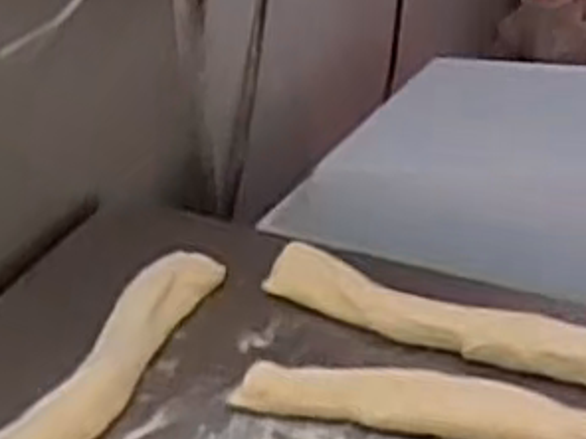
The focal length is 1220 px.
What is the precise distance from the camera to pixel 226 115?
1.44 m

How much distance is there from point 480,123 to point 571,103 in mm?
98

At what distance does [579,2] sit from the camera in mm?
2066

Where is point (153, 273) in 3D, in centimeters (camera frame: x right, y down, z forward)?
(-11.5, 4.5, 102.7)

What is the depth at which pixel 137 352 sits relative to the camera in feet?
3.15

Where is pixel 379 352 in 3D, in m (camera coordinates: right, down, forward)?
(0.068, 0.106, 0.964)

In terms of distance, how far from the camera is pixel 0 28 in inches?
49.38

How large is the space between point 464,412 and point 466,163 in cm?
46.9

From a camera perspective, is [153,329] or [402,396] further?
[153,329]

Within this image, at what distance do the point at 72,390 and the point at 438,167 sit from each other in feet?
1.70

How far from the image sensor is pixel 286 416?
88.9cm

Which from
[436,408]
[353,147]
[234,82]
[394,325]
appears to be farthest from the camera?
[234,82]

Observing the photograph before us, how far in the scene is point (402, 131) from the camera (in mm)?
1258

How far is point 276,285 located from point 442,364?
15.2cm

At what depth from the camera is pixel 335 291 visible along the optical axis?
3.197 feet

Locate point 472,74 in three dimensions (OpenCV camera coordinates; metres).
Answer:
(0.192, -0.156, 1.294)

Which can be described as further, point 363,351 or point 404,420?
point 363,351

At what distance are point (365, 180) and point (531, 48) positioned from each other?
96.0cm

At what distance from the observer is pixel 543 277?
1285 millimetres

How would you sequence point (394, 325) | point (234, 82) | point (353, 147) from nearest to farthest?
point (394, 325) < point (353, 147) < point (234, 82)

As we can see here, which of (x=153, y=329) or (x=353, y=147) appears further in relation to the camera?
(x=353, y=147)

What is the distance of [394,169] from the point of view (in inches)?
49.52

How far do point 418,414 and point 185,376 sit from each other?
18.8cm
